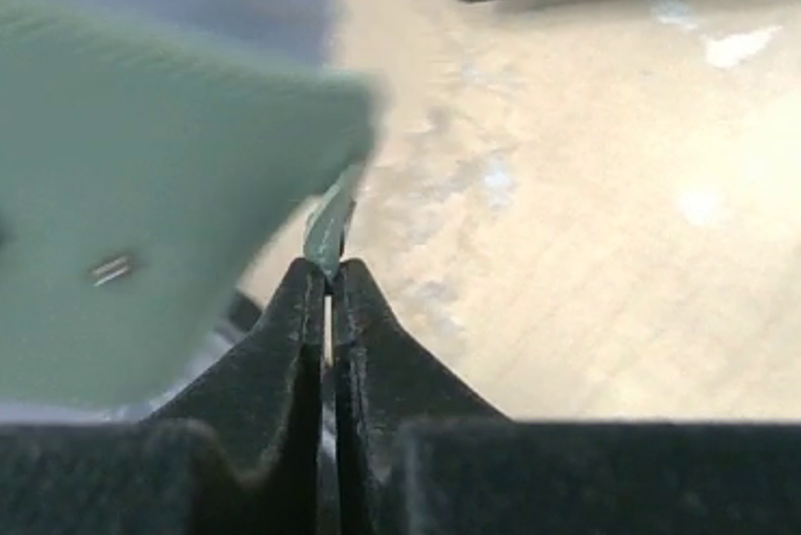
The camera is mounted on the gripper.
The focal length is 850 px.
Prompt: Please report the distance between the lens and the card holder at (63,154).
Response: 12.1 cm

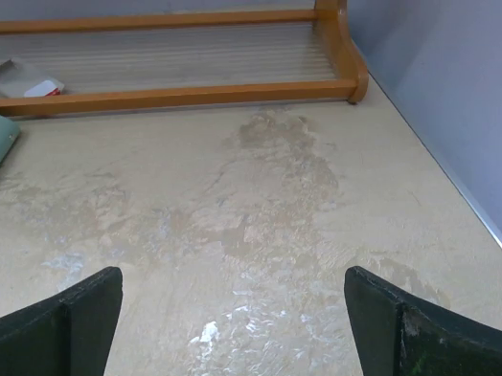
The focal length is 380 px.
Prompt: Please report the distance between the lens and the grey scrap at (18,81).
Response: 39.4 cm

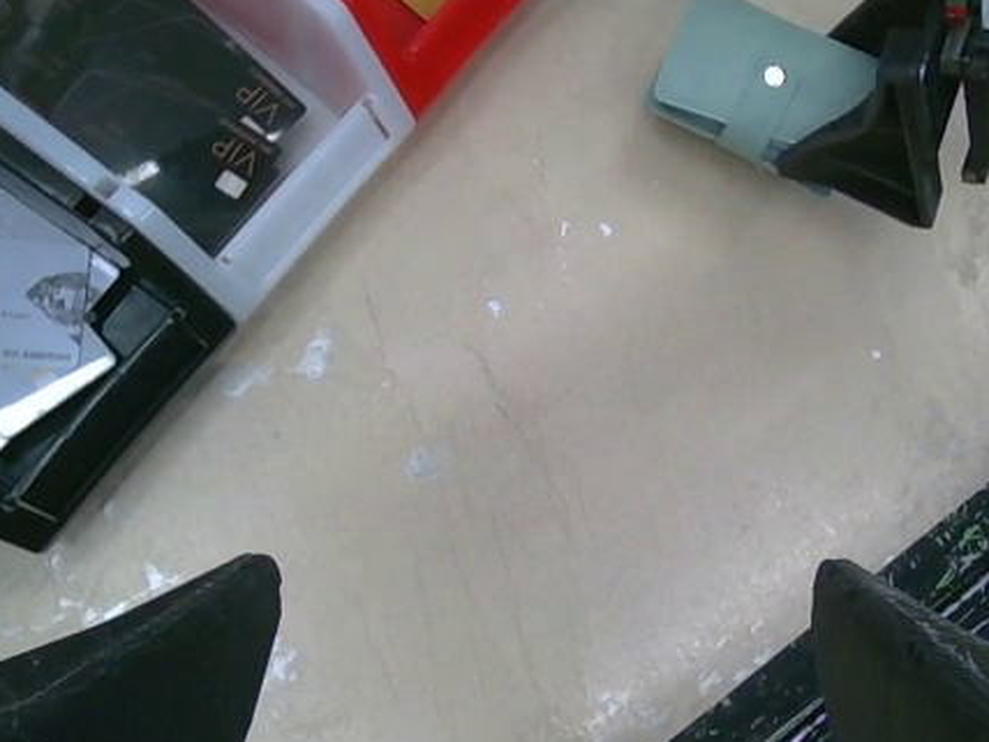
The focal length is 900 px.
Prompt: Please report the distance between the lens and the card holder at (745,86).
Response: 41.5 cm

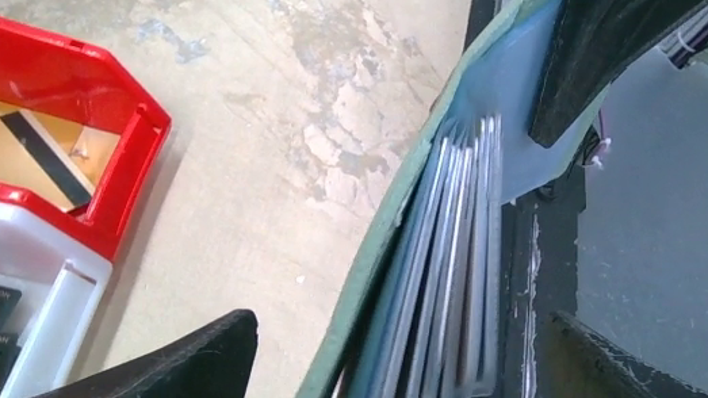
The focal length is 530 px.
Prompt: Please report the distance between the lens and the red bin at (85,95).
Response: 35.7 cm

